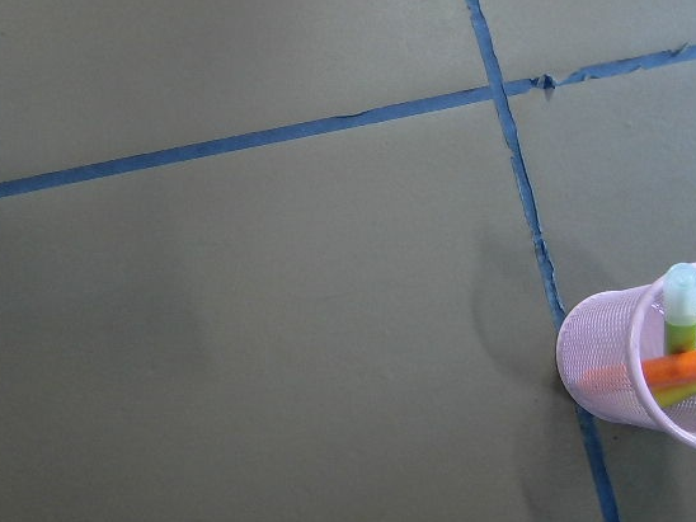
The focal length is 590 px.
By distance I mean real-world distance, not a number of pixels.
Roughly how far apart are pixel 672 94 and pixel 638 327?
21.2 cm

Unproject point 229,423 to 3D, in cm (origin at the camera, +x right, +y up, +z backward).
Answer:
(-7.3, -10.0, -36.2)

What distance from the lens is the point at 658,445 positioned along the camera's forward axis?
0.370m

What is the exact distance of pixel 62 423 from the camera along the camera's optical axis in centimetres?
35.8

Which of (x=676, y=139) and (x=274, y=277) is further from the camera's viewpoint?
(x=676, y=139)

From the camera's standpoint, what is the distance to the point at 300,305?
376 mm

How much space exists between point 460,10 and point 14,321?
36.3cm

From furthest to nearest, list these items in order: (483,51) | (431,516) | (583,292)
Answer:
(483,51) > (583,292) > (431,516)

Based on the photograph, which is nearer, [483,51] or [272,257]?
[272,257]

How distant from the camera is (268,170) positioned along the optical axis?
391mm

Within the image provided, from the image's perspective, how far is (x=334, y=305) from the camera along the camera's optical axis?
377 mm

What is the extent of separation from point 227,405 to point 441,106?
24.2cm

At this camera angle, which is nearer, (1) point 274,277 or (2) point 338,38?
(1) point 274,277

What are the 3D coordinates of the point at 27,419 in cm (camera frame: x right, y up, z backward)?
(-19.8, -9.8, -35.7)

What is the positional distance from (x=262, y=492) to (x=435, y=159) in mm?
239

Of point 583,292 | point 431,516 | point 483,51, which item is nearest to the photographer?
point 431,516

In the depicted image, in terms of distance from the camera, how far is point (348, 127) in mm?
398

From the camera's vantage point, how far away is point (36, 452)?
0.354m

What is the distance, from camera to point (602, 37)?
0.416 m

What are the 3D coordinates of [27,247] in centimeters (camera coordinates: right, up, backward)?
(-20.8, 0.9, -37.5)

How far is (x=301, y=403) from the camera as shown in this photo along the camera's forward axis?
366 mm

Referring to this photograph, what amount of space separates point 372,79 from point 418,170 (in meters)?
0.071

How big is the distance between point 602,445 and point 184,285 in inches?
11.01
